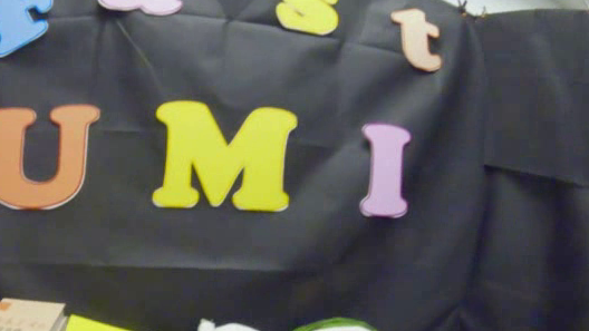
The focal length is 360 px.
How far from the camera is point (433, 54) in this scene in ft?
3.502

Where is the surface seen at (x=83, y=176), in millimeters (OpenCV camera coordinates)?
(-477, 6, 728)

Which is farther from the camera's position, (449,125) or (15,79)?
(449,125)

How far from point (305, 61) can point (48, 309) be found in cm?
90.8

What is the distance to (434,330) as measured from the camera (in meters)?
1.023

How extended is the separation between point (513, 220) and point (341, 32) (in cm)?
78.5

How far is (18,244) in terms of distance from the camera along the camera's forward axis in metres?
0.654

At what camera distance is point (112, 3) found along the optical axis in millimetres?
760

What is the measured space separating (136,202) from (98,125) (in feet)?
0.764

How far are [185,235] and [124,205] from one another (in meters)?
0.168

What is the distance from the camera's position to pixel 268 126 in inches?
34.77

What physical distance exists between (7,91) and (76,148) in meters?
0.276

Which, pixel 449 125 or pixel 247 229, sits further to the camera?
pixel 449 125

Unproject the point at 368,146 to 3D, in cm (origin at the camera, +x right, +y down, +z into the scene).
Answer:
(20.2, -6.7, 97.0)

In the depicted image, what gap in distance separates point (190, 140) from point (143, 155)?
0.115 meters

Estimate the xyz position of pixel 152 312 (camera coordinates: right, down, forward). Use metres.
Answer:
(-0.342, 0.405, 0.754)

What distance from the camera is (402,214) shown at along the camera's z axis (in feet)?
3.271

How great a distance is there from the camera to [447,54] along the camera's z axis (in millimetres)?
1081

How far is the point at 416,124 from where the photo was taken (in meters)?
1.019

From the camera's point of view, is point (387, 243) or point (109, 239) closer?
point (109, 239)

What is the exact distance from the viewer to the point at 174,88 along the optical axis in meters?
0.814
